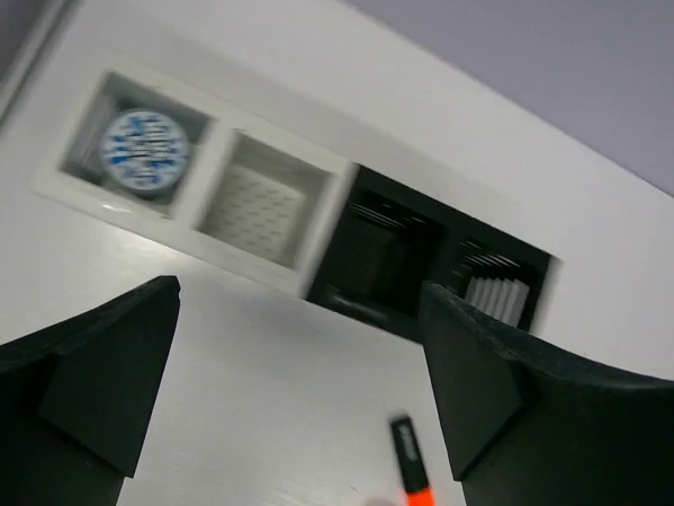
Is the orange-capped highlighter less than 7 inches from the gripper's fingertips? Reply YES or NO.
NO
